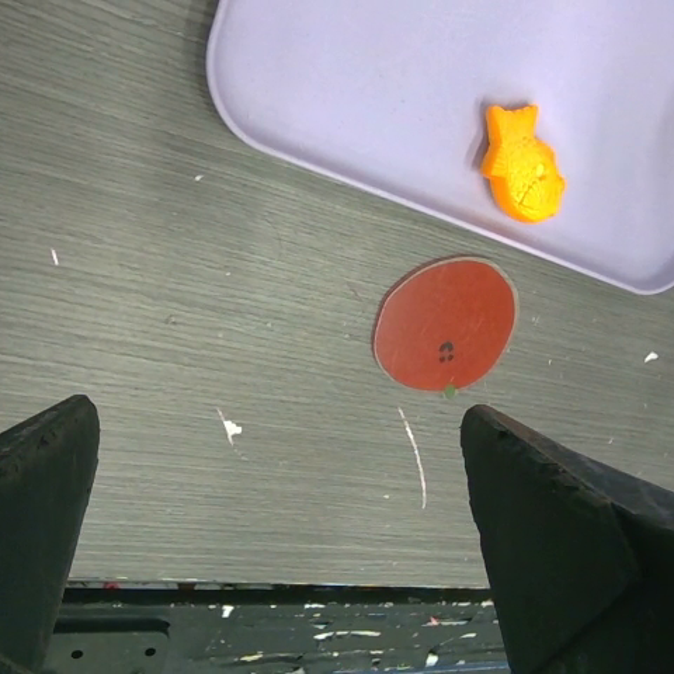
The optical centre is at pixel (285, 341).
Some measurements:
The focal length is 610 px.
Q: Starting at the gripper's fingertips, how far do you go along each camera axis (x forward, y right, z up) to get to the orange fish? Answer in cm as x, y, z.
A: (13.8, 11.4, 10.0)
